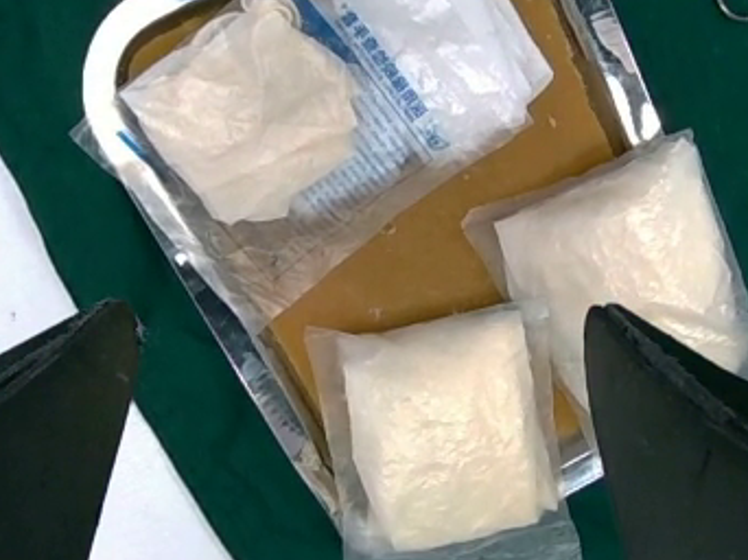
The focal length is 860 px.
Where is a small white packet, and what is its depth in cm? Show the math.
Location: (436, 407)
Endpoints: (335, 475), (556, 443)
Size in the image = sqrt((556 - 335)^2 + (475 - 443)^2) = 223 px
Real size: about 9.1 cm
Distance = focal length * real size / size in the image = 860 * 9.1 / 223 = 35.1 cm
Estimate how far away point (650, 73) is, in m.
0.340
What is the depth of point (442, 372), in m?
0.336
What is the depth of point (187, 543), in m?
0.366
